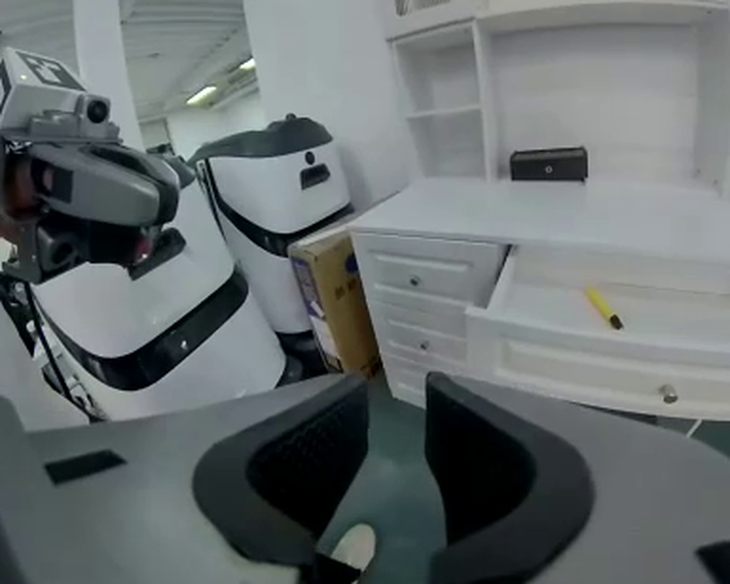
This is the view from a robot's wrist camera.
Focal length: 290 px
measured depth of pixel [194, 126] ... 5387 millimetres
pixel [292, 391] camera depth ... 94 millimetres
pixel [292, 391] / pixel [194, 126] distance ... 7528 millimetres
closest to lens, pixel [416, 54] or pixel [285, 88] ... pixel [416, 54]
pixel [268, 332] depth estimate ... 1032 millimetres
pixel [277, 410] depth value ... 77 millimetres
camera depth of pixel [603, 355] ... 292 millimetres
